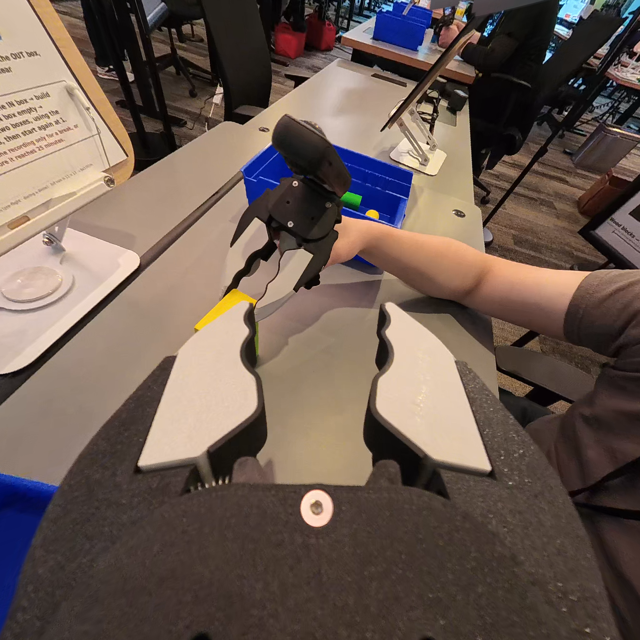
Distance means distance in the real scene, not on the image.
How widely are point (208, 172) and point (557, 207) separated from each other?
3.12 m

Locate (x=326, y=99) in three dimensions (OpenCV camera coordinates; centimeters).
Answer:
(2.8, -89.4, 109.0)

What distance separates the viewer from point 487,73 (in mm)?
1555

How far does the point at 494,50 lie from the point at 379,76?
0.69 m

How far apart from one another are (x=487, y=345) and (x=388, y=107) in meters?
1.21

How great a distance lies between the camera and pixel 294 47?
139.77 inches

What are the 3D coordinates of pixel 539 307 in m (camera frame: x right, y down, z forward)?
(0.321, -0.019, 0.393)

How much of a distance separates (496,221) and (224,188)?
228.7 centimetres

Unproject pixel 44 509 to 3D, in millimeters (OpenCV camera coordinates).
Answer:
(-253, 174, 246)

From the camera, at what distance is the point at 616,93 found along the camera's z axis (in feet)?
14.32

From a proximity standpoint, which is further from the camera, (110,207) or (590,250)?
(590,250)

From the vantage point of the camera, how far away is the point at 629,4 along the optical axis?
3872 millimetres

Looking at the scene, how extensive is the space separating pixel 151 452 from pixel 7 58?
0.40m

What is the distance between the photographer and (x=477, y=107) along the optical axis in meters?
1.68

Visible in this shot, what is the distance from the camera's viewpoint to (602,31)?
4.567 feet

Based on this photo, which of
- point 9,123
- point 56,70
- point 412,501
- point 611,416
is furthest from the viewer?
point 611,416

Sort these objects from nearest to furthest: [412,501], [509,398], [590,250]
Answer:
1. [412,501]
2. [509,398]
3. [590,250]

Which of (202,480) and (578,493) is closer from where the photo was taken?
(202,480)

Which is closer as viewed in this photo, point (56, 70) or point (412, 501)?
point (412, 501)

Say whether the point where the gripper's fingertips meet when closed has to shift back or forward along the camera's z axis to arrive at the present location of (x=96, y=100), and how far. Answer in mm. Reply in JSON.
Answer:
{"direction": "forward", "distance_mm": 161}

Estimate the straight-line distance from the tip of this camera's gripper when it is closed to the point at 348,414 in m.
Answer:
0.24

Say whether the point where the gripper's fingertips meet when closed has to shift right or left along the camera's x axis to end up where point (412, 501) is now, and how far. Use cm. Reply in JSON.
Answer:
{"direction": "right", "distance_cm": 1.8}

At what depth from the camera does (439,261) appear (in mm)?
417

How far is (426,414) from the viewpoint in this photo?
72 mm

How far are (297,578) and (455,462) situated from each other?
0.04 m

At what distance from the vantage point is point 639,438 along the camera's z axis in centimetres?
30.7

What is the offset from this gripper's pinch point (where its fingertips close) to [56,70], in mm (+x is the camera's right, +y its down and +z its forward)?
(-264, -244, 126)
